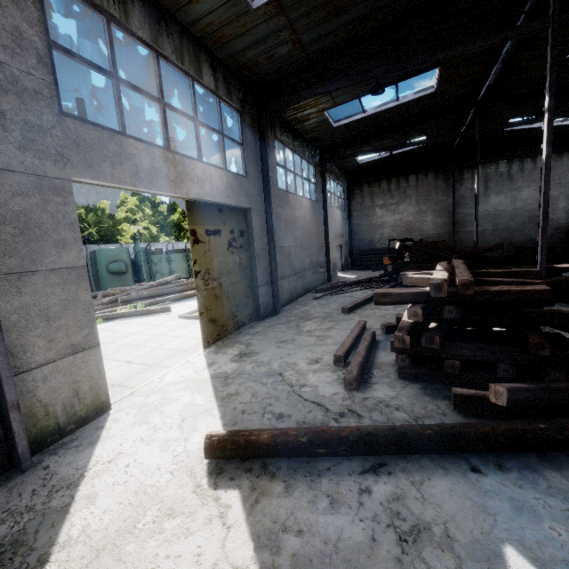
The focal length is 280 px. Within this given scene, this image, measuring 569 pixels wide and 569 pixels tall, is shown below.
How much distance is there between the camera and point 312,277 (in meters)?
15.4

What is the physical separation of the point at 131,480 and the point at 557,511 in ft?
14.4

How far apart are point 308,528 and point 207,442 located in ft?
4.87

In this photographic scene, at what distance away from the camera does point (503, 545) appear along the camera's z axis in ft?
7.79

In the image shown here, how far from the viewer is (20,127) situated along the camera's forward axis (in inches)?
151

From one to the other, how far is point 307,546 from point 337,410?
2.07 metres

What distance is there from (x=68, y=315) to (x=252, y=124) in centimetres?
820

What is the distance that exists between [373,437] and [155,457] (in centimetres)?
281

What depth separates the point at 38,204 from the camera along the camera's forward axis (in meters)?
4.02

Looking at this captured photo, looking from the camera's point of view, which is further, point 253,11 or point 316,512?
point 253,11

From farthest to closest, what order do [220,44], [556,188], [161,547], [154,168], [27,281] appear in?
1. [556,188]
2. [220,44]
3. [154,168]
4. [27,281]
5. [161,547]

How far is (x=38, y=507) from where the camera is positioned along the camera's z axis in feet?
10.2

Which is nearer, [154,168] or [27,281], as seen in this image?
[27,281]

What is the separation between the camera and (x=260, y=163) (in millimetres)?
10156

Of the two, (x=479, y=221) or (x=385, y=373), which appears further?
(x=479, y=221)

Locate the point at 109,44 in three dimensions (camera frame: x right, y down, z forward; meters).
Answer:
(-3.12, -4.30, 5.09)

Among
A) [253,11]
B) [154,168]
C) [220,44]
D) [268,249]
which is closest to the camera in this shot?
[154,168]

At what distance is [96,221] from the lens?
2333 cm

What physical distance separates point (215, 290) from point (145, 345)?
114 inches

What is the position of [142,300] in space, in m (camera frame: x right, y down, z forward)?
(-7.64, 0.84, 15.33)

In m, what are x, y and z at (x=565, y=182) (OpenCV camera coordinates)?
(18.85, -6.82, 19.06)

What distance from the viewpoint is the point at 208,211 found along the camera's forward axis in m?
7.78

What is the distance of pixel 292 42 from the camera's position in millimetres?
7883
